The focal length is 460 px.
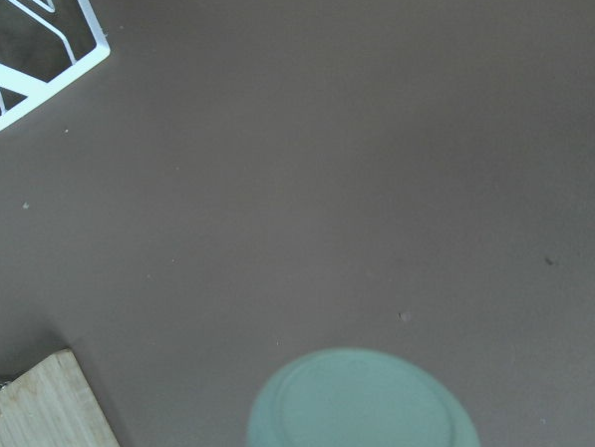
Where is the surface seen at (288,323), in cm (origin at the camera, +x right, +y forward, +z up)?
(-0.6, 32.1, -7.0)

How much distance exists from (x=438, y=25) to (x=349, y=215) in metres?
0.14

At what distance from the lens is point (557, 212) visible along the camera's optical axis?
276 mm

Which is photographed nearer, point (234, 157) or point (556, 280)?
point (556, 280)

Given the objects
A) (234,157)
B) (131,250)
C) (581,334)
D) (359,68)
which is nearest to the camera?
(581,334)

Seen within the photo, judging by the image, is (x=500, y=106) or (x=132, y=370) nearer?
(x=500, y=106)

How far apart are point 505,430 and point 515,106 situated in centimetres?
19.9

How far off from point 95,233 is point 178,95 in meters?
0.13

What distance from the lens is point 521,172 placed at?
0.28m

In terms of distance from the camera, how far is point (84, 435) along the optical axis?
34.4 centimetres

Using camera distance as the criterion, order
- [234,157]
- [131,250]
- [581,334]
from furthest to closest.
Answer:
[131,250]
[234,157]
[581,334]

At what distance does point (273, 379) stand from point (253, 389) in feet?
0.06

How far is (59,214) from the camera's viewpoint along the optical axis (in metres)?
0.38

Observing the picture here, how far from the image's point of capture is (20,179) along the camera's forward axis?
15.34 inches

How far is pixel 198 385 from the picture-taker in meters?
0.34

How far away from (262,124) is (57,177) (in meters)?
0.18

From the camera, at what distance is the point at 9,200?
1.287ft

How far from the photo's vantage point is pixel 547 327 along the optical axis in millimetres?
275

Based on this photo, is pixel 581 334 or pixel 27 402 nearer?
pixel 581 334

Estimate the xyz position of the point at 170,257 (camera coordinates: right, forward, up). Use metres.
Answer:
(-0.095, 0.348, -0.026)

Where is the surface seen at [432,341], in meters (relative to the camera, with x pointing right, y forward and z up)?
(0.086, 0.294, -0.075)

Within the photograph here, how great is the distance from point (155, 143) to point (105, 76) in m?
0.07

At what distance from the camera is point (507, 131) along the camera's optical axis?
0.28m
